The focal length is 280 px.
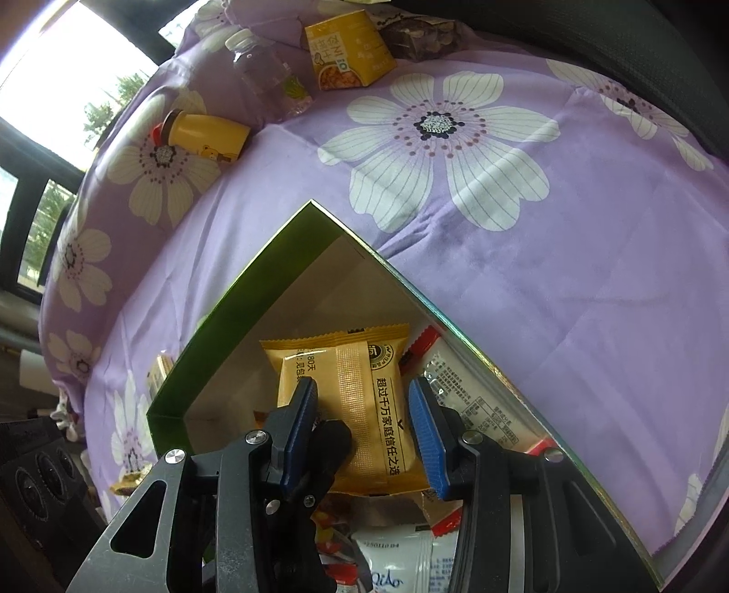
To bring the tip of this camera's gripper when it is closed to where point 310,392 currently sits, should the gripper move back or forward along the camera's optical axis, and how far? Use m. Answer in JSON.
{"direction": "back", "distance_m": 0.024}

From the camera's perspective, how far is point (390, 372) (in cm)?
11.4

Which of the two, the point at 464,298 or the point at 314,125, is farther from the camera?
the point at 314,125

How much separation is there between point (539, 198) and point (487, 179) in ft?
0.145

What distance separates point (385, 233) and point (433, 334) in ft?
0.290

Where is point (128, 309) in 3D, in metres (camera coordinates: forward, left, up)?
(0.381, 0.425, 0.004)

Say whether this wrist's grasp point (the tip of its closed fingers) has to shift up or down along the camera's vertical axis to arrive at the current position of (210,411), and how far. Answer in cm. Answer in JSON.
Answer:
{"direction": "down", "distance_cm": 4.9}

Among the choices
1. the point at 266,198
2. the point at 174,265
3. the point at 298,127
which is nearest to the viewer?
the point at 266,198

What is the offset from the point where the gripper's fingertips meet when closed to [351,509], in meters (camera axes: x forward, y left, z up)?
(0.007, 0.008, -0.079)

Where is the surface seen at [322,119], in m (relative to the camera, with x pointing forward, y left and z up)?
(0.293, 0.050, 0.243)

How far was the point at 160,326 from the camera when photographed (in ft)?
1.008

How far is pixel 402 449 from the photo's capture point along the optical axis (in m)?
0.104

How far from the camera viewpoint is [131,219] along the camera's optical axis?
360mm

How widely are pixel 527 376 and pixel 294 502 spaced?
0.453 feet

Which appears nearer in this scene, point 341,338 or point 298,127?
point 341,338

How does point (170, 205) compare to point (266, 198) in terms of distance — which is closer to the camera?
point (266, 198)

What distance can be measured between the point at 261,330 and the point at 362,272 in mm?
81

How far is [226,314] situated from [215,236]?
185mm

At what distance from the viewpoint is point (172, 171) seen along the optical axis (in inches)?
13.84

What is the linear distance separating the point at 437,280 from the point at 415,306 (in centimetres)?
2.4

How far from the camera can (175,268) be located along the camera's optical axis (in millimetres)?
324

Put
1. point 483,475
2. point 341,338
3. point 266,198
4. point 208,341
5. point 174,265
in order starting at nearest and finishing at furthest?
point 483,475
point 341,338
point 208,341
point 266,198
point 174,265

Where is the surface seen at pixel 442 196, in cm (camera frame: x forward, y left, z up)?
(19.7, -6.1, 8.8)

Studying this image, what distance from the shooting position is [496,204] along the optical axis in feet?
0.589

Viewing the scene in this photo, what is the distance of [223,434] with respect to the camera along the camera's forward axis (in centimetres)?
21.0

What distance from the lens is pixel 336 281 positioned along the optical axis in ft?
0.644

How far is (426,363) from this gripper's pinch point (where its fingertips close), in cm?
4.2
